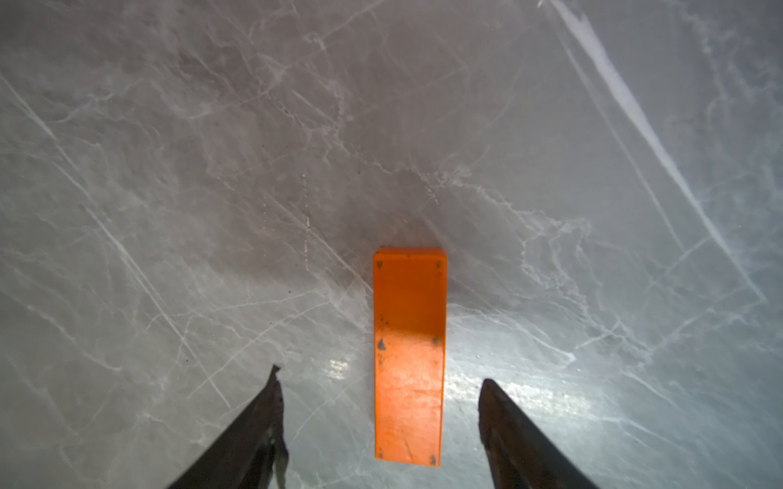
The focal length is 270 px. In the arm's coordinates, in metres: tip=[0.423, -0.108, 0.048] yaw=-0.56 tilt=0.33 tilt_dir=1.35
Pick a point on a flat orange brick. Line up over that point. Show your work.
Flat orange brick: at (409, 356)
Where the gripper would land: (387, 366)
Gap right in the picture ~ 0.008 m
Gap up in the picture ~ 0.004 m
Picture right, in the arm's axes = (cos(yaw), sin(yaw)) = (cos(-0.56), sin(-0.56)) = (0.847, -0.531)
Picture up, in the arm's axes = (-sin(yaw), cos(yaw)) = (0.531, 0.847)
Move = gap right * picture right + gap up * picture up = 0.008 * (0.847, -0.531) + 0.004 * (0.531, 0.847) = (0.009, -0.001) m
Goal = tip + move = (0.423, -0.108) + (0.009, -0.001) = (0.432, -0.109) m
Length of the move = sqrt(0.009**2 + (-0.001)**2) = 0.009 m
Lined up already (within 0.02 m)? 0.009 < 0.02, so yes
